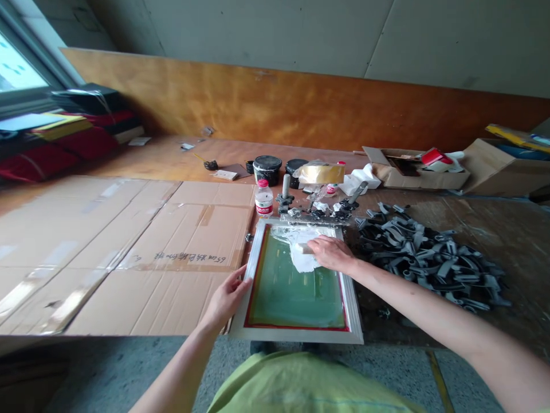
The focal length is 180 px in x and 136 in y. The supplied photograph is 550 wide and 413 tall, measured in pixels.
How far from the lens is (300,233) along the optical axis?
0.525 meters

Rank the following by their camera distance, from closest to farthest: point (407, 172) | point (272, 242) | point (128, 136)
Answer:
point (272, 242) → point (407, 172) → point (128, 136)

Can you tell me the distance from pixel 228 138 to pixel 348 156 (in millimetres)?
806

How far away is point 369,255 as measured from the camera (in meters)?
0.553

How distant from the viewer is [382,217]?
703mm

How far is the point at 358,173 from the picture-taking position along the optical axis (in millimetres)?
873

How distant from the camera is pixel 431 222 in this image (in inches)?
28.09

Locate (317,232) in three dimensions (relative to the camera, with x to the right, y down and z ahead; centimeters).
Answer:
(13.0, 10.4, 52.8)

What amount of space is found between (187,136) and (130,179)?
1.962 feet

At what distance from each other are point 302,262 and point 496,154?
1.070 metres

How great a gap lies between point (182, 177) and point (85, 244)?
461 millimetres

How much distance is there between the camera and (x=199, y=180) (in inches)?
34.83

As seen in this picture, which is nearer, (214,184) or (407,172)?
(407,172)

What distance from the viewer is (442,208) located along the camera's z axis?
78.4 cm

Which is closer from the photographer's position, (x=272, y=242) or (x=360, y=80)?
(x=272, y=242)

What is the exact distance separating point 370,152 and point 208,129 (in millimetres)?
980

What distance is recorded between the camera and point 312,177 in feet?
1.300

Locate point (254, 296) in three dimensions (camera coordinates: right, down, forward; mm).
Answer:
(-43, 264, 402)

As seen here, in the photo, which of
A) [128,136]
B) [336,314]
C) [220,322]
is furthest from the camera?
[128,136]

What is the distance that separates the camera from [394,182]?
76.9 centimetres

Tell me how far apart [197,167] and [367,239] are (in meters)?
0.921

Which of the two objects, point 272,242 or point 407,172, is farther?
point 407,172

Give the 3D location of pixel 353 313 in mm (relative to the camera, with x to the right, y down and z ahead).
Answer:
(164, 296, 357)
